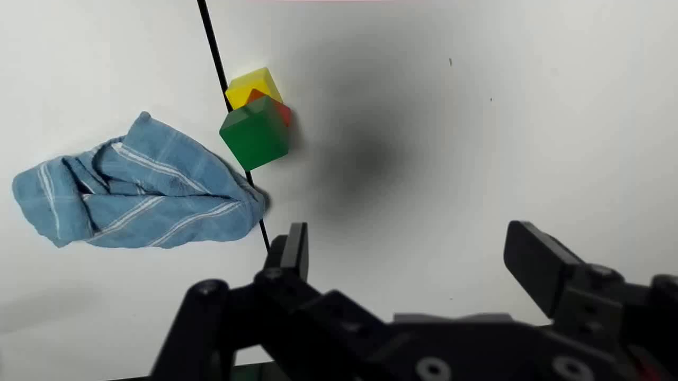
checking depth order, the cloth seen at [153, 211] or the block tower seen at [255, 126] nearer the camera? block tower
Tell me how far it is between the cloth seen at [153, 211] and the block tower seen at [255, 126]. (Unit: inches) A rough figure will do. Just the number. 10
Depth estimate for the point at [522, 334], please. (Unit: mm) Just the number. 95
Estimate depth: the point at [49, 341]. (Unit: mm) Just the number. 743
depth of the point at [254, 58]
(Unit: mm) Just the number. 470
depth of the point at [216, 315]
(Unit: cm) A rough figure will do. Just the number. 10
